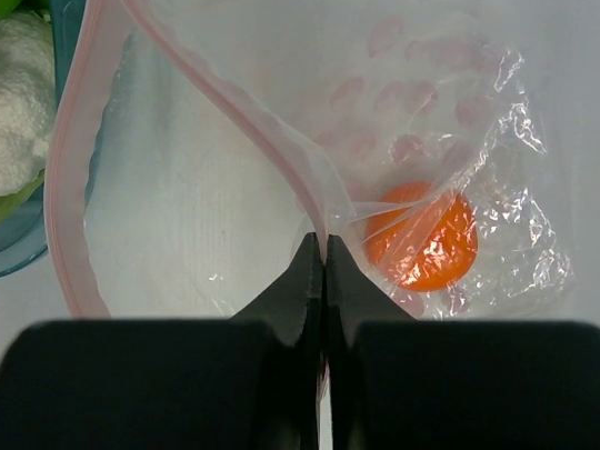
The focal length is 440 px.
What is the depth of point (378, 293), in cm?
9.3
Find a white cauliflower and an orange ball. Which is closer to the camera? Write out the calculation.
White cauliflower: at (11, 80), depth: about 24.9 cm
Orange ball: at (427, 250), depth: about 30.6 cm
Depths: 24.9 < 30.6
Closer: white cauliflower
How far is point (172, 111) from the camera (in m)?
0.321
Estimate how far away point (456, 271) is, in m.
0.308
